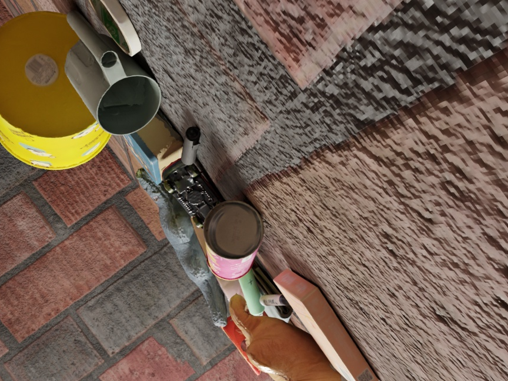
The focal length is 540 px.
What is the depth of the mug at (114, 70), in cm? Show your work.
Edge pixels: (67, 16), (160, 106)
Actual size ≈ 15.3 cm
Size in pixels = √((160 - 67)² + (106 - 16)²) = 129 px
Depth = focal length × actual size / size in pixels = 540 × 15.3 / 129 = 64.0 cm
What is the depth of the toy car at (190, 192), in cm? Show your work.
Edge pixels: (169, 165), (211, 209)
Actual size ≈ 8.7 cm
Size in pixels = √((211 - 169)² + (209 - 165)²) = 61 px
Depth = focal length × actual size / size in pixels = 540 × 8.7 / 61 = 77.0 cm
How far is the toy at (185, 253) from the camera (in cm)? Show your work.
Edge pixels: (143, 169), (223, 326)
Actual size ≈ 35.8 cm
Size in pixels = √((223 - 143)² + (326 - 169)²) = 176 px
Depth = focal length × actual size / size in pixels = 540 × 35.8 / 176 = 109.8 cm
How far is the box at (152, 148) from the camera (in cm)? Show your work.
Edge pixels: (122, 136), (161, 181)
Actual size ≈ 8.8 cm
Size in pixels = √((161 - 122)² + (181 - 136)²) = 60 px
Depth = focal length × actual size / size in pixels = 540 × 8.8 / 60 = 79.2 cm
